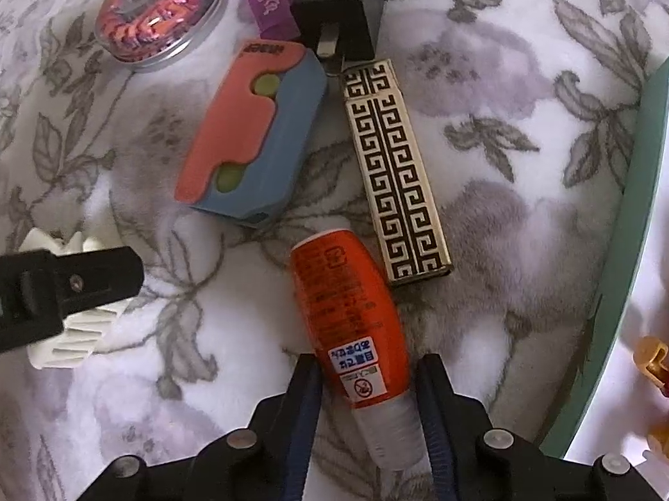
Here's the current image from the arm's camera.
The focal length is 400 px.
Give your best guess for how wide the orange glue stick @ (353,311) is.
=> 2.5cm.
How far apart are the teal-rimmed white tray @ (635,196) and the hair clip @ (61,352) in real space, point to point?
=> 21.8cm.
